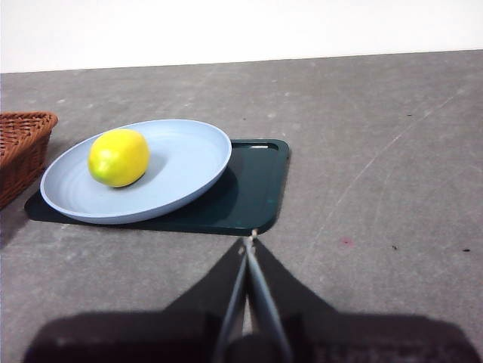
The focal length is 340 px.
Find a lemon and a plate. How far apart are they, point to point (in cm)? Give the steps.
Lemon: at (118, 160), depth ~ 33.4 cm
Plate: at (190, 150), depth ~ 40.7 cm
Gap across the image ~ 6.1 cm
Depth gap = 40.7 - 33.4 = 7.3 cm
Straight-line distance = sqrt(gap across the image**2 + depth gap**2) = sqrt(6.1**2 + 7.3**2) = 9.5 cm
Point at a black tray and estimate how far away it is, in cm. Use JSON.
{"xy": [242, 203], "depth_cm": 33.2}
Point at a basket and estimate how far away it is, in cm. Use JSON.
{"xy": [23, 162], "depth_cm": 37.1}
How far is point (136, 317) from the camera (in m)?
0.057
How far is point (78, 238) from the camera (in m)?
0.321
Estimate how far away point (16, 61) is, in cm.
82.0
